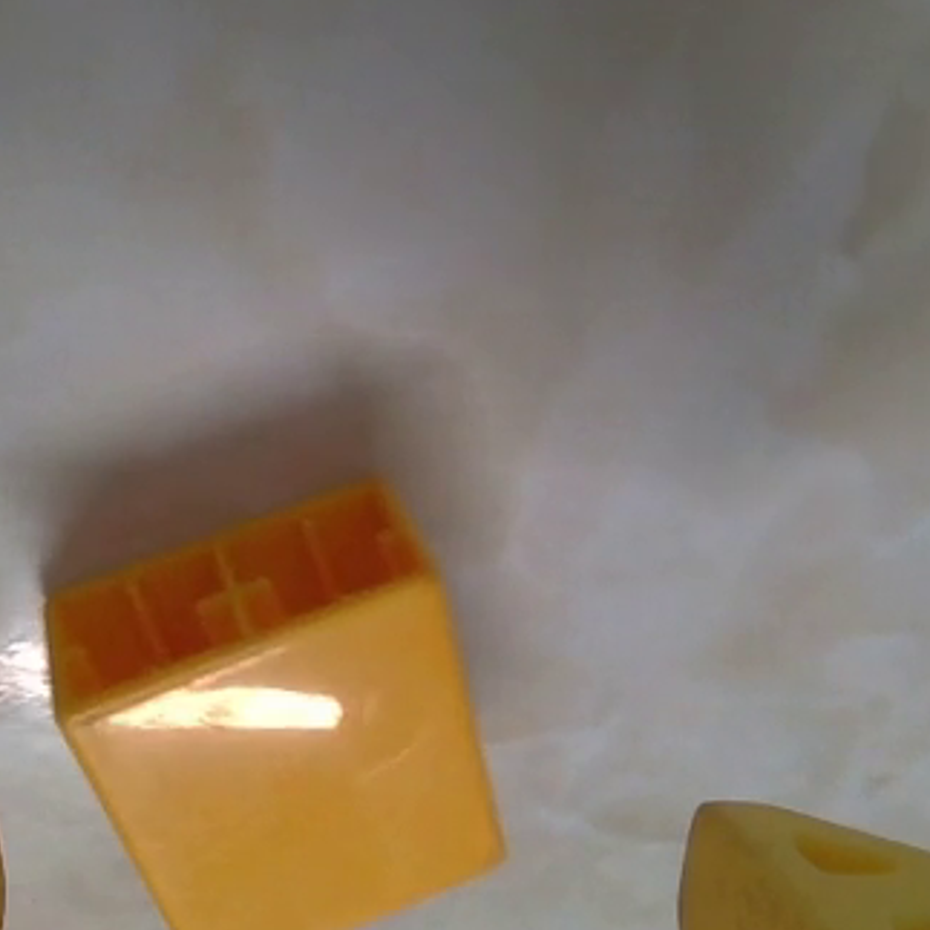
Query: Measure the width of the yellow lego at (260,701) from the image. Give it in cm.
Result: 3.1 cm
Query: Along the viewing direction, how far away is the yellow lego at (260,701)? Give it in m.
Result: 0.090 m
